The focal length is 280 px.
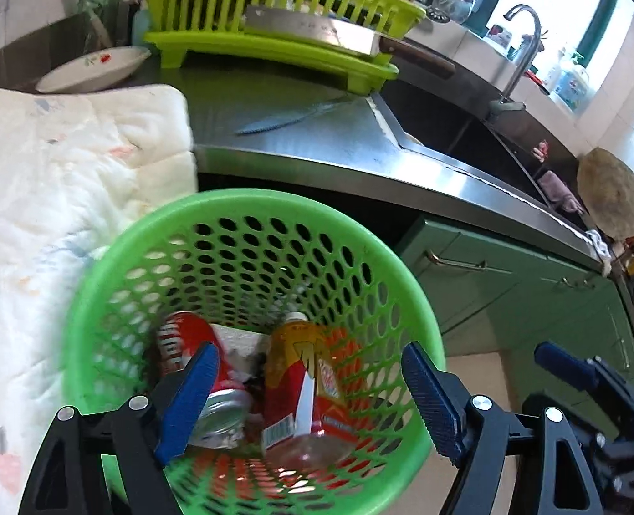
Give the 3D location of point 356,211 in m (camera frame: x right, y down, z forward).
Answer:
(0.043, -0.050, 0.302)

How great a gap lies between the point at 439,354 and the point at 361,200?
0.169 m

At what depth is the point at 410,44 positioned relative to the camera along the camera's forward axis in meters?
0.284

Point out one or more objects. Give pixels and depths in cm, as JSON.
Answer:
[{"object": "red can", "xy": [188, 335], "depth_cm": 22.4}, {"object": "green basket", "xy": [418, 323], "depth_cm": 21.1}, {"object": "gold-and-red drink bottle", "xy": [304, 387], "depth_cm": 20.5}]

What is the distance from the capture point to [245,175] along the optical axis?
9.42 inches

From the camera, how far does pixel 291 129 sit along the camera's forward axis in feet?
0.861

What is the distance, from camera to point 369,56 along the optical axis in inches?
12.75

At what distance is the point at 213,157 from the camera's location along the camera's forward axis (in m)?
0.222

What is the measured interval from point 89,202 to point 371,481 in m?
0.269

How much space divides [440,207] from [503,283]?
1.017ft

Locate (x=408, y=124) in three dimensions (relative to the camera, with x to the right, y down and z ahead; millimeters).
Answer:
(248, -360, 674)

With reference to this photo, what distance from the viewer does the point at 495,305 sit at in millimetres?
558

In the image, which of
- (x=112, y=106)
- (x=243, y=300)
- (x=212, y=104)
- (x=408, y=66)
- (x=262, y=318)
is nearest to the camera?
(x=112, y=106)

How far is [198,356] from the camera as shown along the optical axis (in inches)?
3.82

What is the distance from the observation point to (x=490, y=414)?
6.1 centimetres

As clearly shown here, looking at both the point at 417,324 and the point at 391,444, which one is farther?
the point at 417,324

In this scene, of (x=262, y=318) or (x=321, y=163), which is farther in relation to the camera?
(x=262, y=318)

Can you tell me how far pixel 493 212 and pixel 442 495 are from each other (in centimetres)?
96.8
